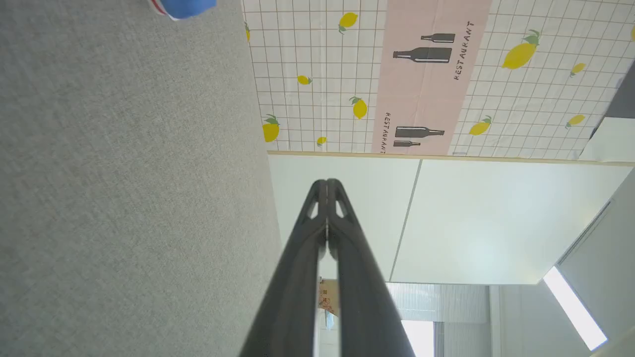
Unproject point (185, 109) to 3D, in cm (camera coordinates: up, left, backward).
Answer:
(4.8, 10.4, -19.1)

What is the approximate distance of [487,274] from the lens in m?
1.587

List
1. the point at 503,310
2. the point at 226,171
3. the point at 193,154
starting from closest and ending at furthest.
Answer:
1. the point at 193,154
2. the point at 226,171
3. the point at 503,310

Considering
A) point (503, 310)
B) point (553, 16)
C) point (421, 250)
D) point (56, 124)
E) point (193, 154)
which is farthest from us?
point (503, 310)

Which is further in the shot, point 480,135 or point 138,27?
point 480,135

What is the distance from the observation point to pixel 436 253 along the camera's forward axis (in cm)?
153.1

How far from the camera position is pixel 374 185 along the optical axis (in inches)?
50.47

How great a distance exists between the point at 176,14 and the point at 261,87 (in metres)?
0.769

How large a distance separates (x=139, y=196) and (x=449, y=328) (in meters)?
3.153

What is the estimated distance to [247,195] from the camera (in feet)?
1.051

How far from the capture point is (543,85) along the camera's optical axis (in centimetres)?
80.2

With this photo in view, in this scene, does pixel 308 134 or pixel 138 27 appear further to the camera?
pixel 308 134

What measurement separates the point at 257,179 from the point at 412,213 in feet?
3.932

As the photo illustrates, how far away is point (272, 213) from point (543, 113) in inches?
40.90

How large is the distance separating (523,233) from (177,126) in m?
1.745

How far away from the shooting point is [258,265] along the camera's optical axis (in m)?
0.373

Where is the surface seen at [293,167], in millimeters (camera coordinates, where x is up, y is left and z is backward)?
(11, 116, -1231)

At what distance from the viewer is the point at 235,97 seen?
0.931 ft

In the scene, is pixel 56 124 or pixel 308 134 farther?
pixel 308 134

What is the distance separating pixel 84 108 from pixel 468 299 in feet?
9.533

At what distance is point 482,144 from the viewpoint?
0.937 m

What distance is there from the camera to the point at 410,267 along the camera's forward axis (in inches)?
64.81

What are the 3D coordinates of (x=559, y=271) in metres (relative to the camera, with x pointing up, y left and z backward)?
(-0.667, -1.581, -1.475)
